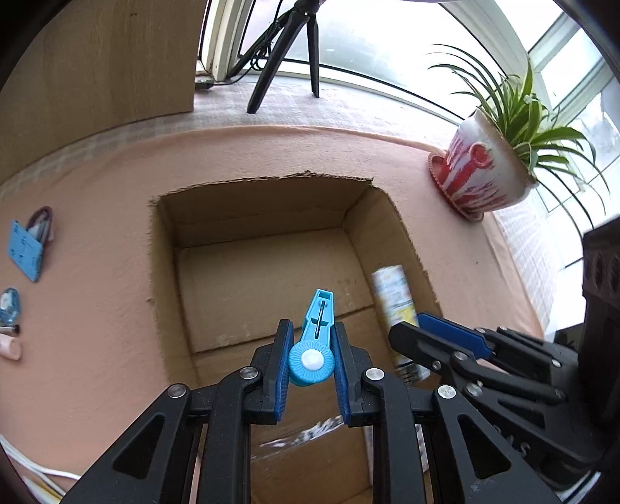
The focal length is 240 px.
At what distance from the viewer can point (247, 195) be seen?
147 mm

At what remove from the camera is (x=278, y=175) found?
0.230 meters

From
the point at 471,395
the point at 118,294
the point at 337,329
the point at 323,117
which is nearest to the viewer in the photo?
the point at 471,395

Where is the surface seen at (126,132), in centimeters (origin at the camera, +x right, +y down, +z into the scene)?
(-21.8, -15.6, 19.3)

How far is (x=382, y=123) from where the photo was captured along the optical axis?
36.7cm

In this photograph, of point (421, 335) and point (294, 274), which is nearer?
point (421, 335)

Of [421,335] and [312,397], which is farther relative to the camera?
[312,397]

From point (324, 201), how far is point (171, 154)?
16.6 centimetres

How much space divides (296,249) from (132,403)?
0.180 m

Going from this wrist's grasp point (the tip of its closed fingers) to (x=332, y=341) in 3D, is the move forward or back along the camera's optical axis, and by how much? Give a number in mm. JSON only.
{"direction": "back", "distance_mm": 28}

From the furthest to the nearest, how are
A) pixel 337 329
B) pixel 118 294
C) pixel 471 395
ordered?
pixel 118 294 → pixel 337 329 → pixel 471 395

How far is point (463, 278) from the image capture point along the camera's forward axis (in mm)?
274

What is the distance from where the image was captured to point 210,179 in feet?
0.666

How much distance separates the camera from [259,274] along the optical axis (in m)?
0.178

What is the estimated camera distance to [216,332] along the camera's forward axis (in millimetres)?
151

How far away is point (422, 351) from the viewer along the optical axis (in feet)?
0.367

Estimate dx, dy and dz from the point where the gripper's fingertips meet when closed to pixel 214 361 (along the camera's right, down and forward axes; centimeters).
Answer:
(-6.4, 3.1, 1.3)

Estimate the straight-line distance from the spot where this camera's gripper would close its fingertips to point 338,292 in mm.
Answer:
69

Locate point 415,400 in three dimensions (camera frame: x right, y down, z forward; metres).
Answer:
(0.035, 0.045, 0.065)

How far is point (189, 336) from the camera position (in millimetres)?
144

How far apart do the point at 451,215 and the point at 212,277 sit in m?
0.336

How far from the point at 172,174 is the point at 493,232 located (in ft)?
1.706

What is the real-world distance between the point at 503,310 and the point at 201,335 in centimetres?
41.7

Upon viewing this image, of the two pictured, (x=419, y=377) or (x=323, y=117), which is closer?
(x=419, y=377)

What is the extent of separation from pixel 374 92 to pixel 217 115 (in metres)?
0.375

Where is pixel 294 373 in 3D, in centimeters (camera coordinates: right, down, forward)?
(-0.6, 4.5, 9.1)

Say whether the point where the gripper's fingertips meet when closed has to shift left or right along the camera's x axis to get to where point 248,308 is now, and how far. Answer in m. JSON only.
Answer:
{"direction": "left", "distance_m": 0.043}
